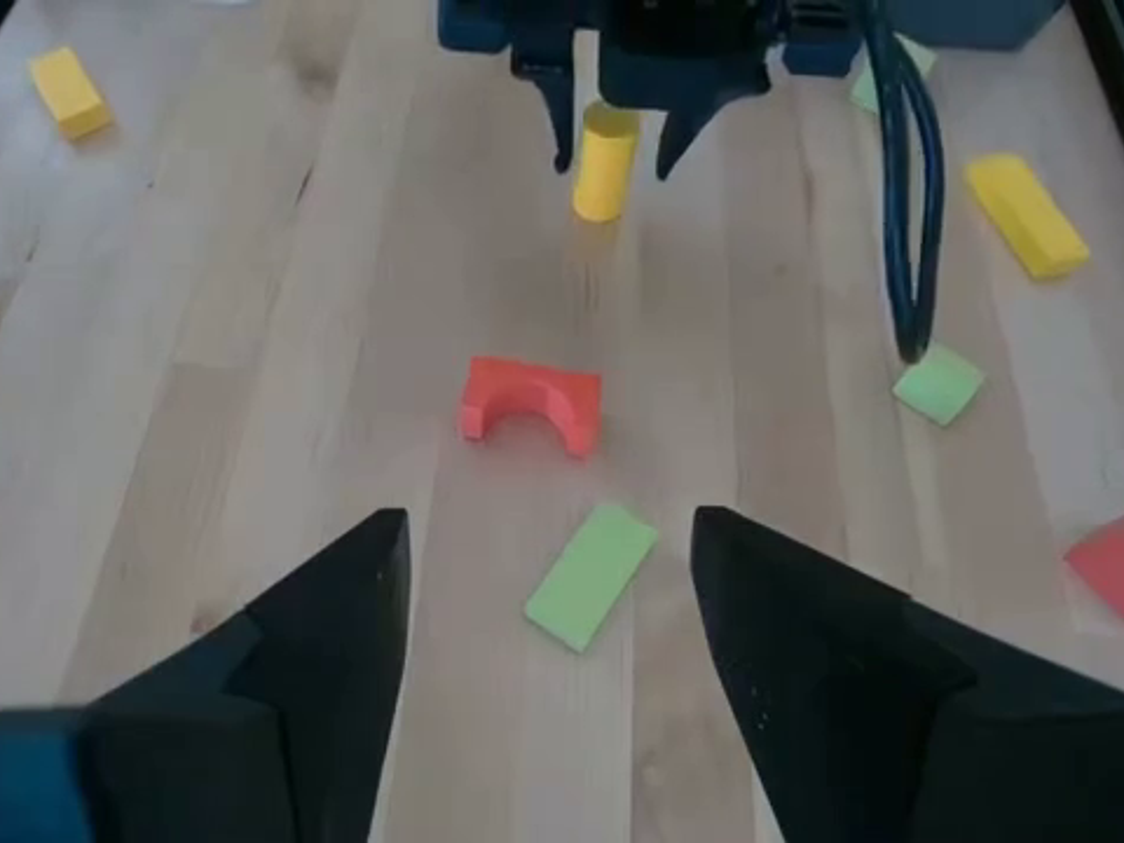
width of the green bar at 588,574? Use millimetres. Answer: 29 millimetres, roughly.
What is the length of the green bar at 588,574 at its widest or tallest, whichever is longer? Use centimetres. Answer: That's around 6.3 centimetres.
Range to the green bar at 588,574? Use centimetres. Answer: That's 32.5 centimetres.
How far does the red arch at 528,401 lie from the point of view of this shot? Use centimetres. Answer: The depth is 36.0 centimetres.
